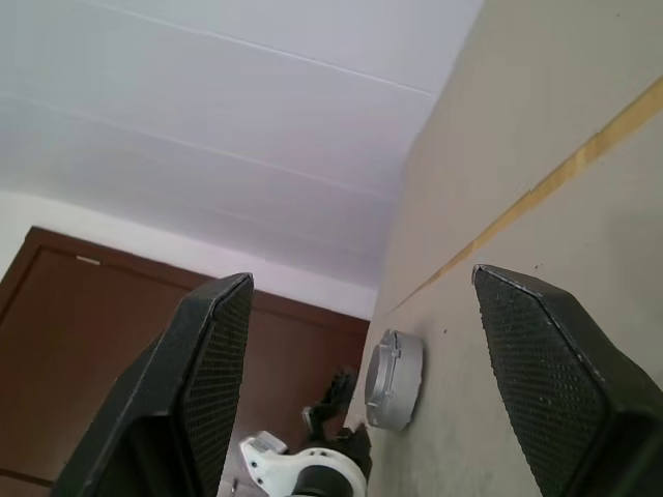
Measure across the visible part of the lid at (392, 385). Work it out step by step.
Physical size ~ 8.1 cm
Edges: (384, 429), (403, 333)
Size in pixels = sqrt((403 - 384)**2 + (429 - 333)**2) = 98 px
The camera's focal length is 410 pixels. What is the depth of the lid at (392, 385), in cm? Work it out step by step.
Depth = focal length * physical size / size in pixels = 410 * 8.1 / 98 = 33.9 cm
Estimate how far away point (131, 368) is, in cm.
6.4
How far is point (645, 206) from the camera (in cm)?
13.3
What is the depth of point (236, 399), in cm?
8.8
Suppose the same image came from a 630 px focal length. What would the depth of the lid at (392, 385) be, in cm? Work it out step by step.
Depth = focal length * physical size / size in pixels = 630 * 8.1 / 98 = 52.1 cm
